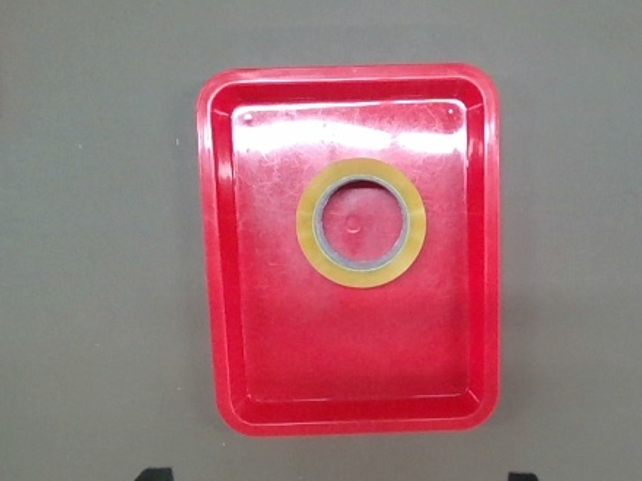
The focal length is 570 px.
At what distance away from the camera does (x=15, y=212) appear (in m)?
0.566

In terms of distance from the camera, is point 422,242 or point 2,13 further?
point 2,13

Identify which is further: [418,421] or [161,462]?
[161,462]

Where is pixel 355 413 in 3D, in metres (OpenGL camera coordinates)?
(0.033, -0.164, -0.527)

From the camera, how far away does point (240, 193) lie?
54.3 cm

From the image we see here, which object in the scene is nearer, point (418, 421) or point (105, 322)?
point (418, 421)

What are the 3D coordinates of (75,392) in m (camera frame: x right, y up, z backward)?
(-0.241, -0.151, -0.573)

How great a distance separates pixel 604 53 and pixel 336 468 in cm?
47.4

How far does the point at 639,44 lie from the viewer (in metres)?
0.501

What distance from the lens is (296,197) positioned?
1.766ft

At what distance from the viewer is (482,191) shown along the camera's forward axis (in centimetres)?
49.8

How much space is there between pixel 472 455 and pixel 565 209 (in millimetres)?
260

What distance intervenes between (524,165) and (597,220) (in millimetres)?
89

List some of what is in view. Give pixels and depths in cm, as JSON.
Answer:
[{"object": "tray", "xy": [350, 366], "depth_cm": 54.4}]

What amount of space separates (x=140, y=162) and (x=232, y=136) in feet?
0.296

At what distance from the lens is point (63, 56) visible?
552 millimetres

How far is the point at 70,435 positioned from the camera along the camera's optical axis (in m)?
0.576

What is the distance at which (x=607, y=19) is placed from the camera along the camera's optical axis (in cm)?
50.3
